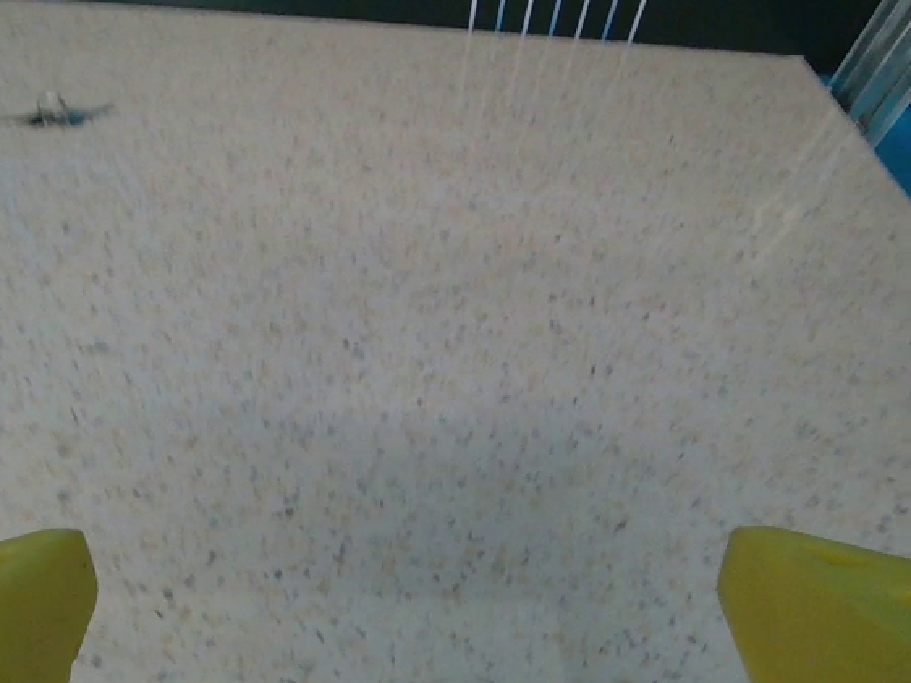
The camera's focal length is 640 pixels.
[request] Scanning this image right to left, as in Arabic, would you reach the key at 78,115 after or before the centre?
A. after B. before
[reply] A
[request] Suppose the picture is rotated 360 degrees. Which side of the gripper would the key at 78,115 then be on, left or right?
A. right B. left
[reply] B
